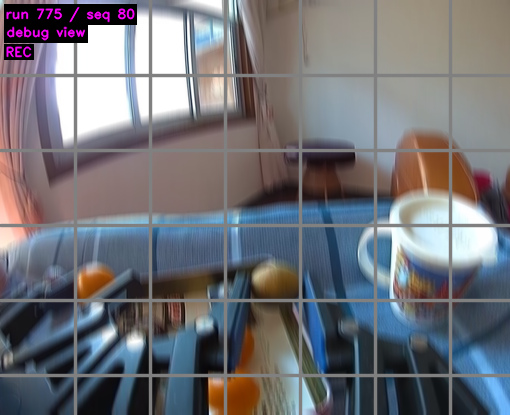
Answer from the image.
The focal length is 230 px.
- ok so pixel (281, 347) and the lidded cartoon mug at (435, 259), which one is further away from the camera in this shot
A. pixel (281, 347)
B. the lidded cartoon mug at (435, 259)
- A
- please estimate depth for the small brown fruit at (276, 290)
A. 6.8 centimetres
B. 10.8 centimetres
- B
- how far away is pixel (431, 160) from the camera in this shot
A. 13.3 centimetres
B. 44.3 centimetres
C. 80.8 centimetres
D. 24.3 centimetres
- C
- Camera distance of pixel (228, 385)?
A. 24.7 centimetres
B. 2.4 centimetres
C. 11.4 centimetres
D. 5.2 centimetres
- C
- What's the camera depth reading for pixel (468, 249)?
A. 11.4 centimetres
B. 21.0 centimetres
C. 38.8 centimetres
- A
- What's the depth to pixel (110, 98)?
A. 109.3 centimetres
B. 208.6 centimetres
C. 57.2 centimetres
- A
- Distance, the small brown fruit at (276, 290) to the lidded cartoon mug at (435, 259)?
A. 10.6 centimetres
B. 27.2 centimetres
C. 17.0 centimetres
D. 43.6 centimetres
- A
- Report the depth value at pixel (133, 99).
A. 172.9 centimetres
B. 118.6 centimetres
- B
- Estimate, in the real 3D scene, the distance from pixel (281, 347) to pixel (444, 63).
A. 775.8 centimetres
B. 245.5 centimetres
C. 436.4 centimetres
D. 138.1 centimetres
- B
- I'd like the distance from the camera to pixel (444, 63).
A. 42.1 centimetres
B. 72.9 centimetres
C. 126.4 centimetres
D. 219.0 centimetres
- C
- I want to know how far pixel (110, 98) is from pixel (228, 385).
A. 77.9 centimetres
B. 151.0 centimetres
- B
